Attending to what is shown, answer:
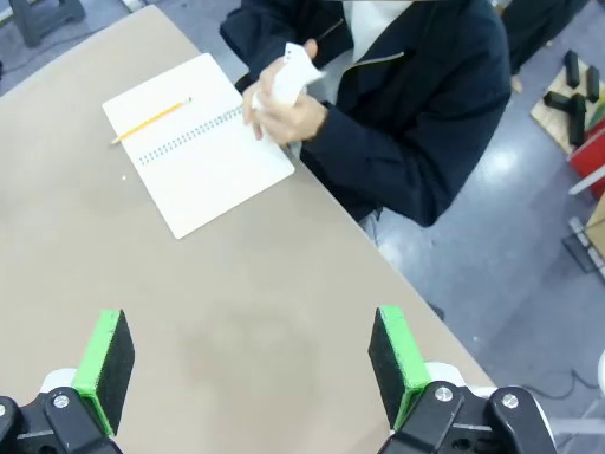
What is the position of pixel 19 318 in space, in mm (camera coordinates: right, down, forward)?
(-418, 138, 532)

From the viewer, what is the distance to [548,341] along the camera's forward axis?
1.592 m

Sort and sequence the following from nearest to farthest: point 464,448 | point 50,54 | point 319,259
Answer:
point 464,448 < point 319,259 < point 50,54

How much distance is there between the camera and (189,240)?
0.606 meters

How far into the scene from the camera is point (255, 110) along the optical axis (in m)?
0.553

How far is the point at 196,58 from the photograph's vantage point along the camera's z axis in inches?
27.86

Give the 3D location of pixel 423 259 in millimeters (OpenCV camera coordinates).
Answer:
(471, 127, 1629)

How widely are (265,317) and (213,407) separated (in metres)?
0.145

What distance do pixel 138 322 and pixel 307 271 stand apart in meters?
0.251

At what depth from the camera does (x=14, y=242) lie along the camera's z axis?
56.5 centimetres

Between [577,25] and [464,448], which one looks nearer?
[464,448]

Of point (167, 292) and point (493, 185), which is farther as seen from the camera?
point (493, 185)

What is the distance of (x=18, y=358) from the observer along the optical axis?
1.684ft

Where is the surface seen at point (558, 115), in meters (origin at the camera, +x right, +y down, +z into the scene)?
(1.376, -0.589, 1.971)

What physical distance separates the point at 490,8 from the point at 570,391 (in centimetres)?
170.2

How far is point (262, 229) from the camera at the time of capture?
626 mm

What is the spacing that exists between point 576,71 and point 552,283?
127.7 cm

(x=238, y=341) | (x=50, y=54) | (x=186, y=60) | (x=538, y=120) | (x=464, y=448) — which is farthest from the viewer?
(x=538, y=120)

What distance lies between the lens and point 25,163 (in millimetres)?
606

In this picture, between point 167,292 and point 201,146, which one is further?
point 201,146

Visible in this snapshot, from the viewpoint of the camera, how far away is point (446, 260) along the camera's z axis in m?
1.641

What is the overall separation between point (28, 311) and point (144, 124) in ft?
1.141

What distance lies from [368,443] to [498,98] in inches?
20.48
